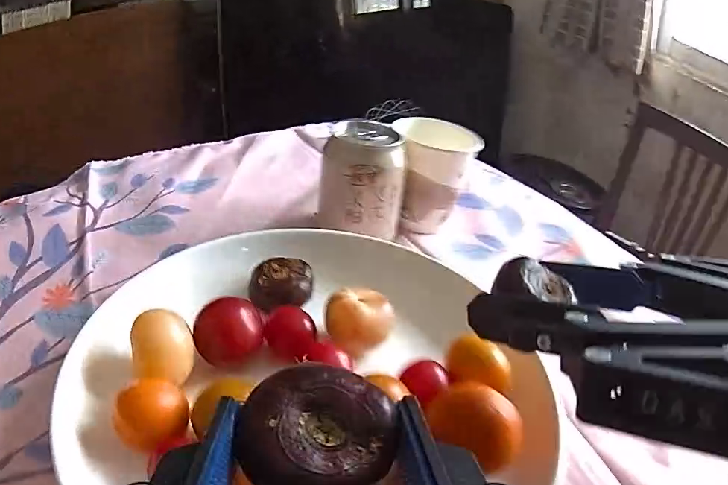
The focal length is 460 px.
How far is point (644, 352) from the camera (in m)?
0.097
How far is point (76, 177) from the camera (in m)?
0.433
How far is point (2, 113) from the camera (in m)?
0.733
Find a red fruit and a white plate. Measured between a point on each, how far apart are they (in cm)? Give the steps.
Red fruit: pixel (291, 332), depth ≈ 24.6 cm
White plate: pixel (428, 295), depth ≈ 29.1 cm
Difference in the image plane ≈ 8.8 cm
Depth difference = 29.1 − 24.6 = 4.5 cm
Total distance = √(difference in the image plane² + depth difference²) = √(8.8² + 4.5²) = 9.9 cm
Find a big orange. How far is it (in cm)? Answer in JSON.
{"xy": [469, 416], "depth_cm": 18.5}
